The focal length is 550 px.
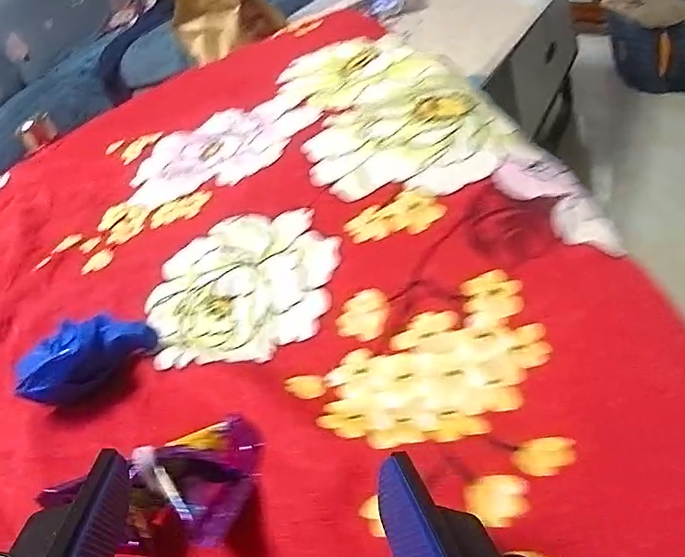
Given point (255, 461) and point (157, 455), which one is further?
point (255, 461)

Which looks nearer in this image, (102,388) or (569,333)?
(569,333)

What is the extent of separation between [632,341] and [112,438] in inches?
8.76

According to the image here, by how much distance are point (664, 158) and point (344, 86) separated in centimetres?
109.0

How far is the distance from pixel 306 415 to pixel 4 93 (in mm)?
2649

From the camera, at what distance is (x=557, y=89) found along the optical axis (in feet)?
3.86

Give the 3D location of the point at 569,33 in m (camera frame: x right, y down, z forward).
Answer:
(0.609, -0.638, 1.232)

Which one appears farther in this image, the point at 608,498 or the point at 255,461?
the point at 255,461

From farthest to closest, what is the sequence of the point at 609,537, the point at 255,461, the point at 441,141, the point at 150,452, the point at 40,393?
the point at 441,141, the point at 40,393, the point at 255,461, the point at 150,452, the point at 609,537

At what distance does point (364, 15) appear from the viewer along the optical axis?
591 millimetres

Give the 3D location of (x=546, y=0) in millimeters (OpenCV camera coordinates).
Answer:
(430, -561, 948)

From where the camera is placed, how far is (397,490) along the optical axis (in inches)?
4.31

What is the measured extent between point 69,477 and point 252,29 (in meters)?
0.88

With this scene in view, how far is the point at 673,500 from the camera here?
136 mm

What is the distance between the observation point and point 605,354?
0.599ft

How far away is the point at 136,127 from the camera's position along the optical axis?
53.4 centimetres

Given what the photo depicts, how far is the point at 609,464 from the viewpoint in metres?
0.15

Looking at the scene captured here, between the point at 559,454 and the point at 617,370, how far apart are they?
0.133 feet

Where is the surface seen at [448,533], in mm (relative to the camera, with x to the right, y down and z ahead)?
(21, 45, 90)

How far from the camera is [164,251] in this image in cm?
31.6

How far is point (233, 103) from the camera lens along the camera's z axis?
0.49 m

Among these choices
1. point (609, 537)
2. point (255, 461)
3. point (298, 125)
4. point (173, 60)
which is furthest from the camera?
point (173, 60)

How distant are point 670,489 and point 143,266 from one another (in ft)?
0.96
